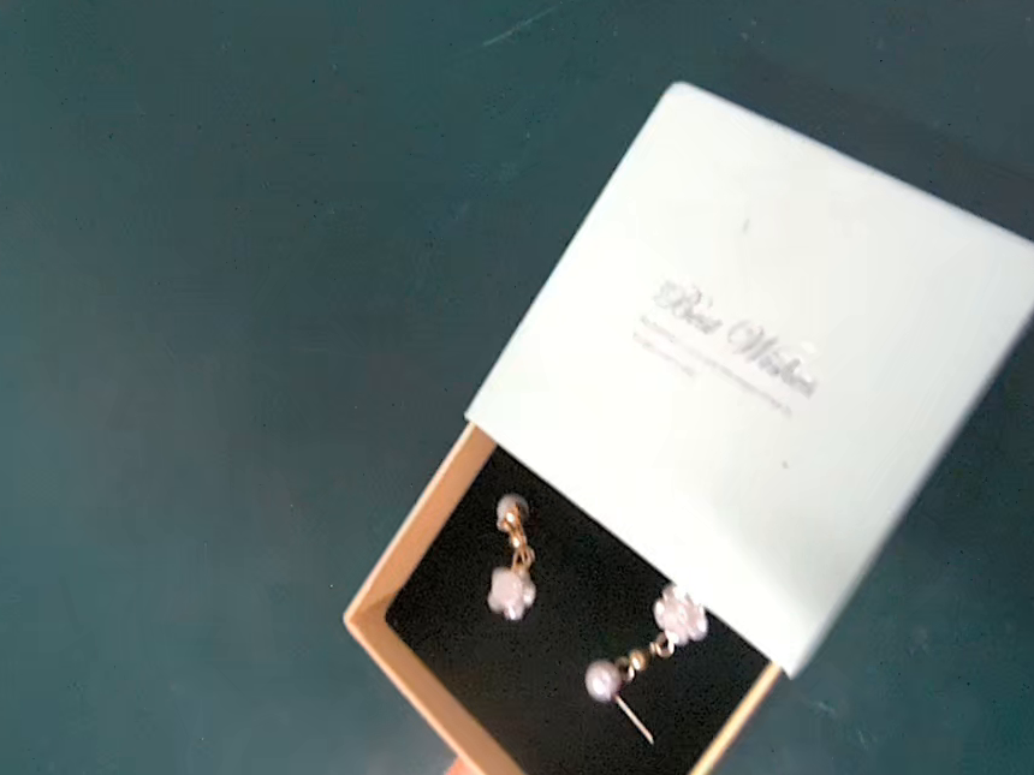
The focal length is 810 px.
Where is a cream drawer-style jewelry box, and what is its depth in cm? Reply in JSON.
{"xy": [774, 321], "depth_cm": 17.3}
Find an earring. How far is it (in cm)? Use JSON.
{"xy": [510, 582], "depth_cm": 20.9}
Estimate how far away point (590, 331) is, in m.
0.189
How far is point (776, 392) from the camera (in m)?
0.171
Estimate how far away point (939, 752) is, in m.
0.181
